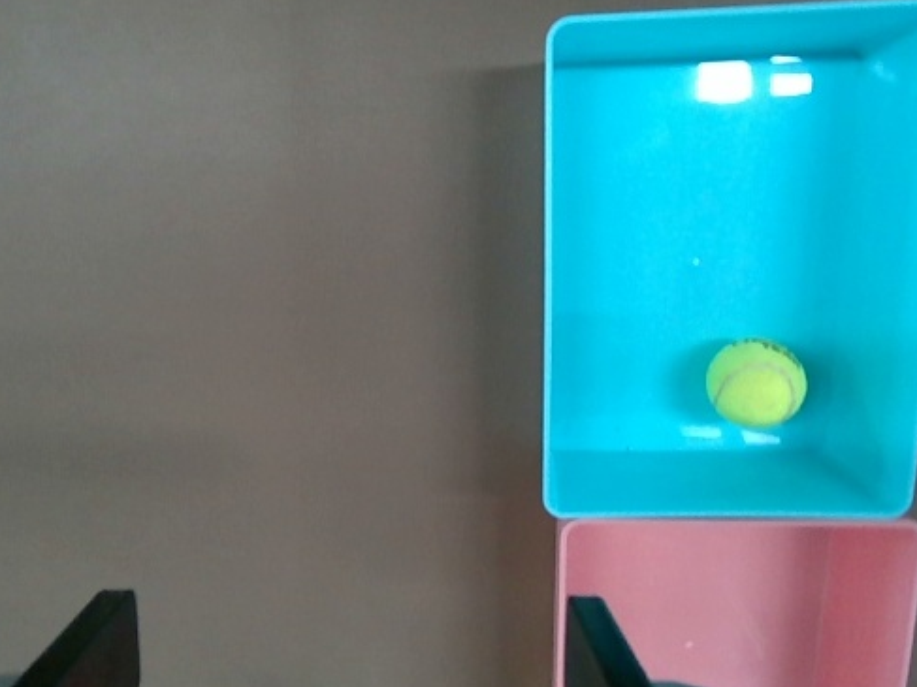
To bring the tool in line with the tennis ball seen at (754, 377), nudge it right.
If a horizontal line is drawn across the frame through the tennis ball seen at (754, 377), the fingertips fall below it.
